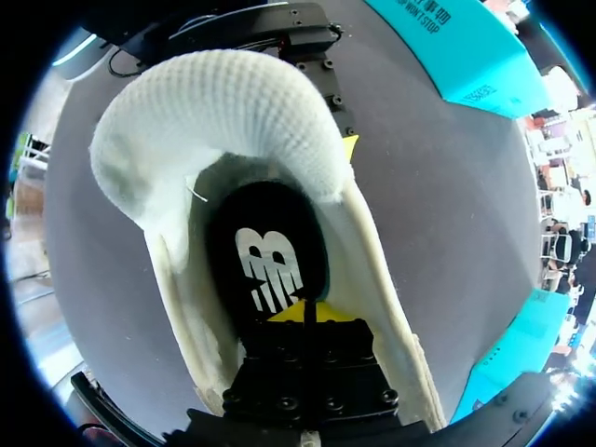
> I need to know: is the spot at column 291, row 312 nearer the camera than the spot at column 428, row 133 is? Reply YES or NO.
YES
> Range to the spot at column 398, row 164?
Estimated at 5.8 inches.
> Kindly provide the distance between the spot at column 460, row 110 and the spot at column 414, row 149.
Roughly 5.0 inches.
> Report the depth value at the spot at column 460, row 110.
Roughly 6.3 inches.
